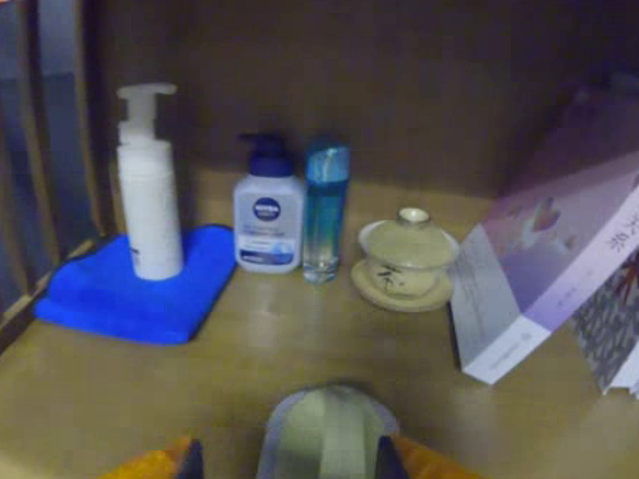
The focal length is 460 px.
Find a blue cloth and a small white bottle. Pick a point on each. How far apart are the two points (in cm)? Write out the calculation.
Blue cloth: pixel (98, 299), depth ≈ 33.3 cm
Small white bottle: pixel (271, 192), depth ≈ 37.4 cm
Gap in the image plane ≈ 16.4 cm
Depth gap = 37.4 - 33.3 = 4.1 cm
Distance = √(gap in the image plane² + depth gap²) = √(16.4² + 4.1²) = 16.9 cm
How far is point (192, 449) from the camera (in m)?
0.134
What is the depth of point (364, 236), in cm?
37.7
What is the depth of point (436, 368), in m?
0.316
